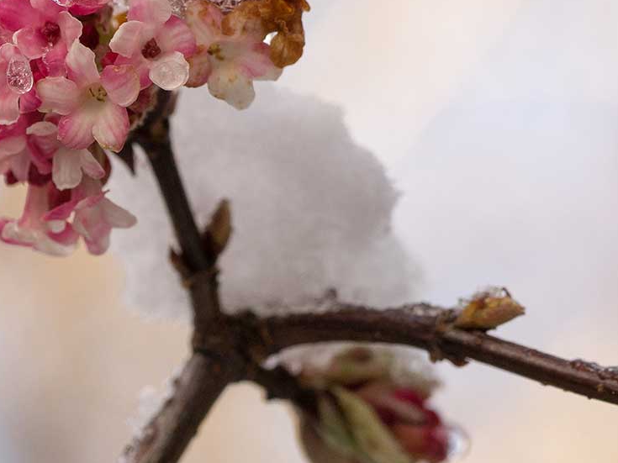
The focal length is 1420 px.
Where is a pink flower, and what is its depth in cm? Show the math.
Pixel: (88, 102)
Opposite edges: (68, 50), (119, 149)
Apparent span = √((119 - 68)² + (149 - 50)²) = 111 px
Actual span ≈ 1.1 cm
Distance from the camera = focal length × actual span / apparent span = 1420 × 1.1 / 111 = 14.1 cm
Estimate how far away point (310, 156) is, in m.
0.188
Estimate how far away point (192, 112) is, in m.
0.189
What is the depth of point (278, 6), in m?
0.145
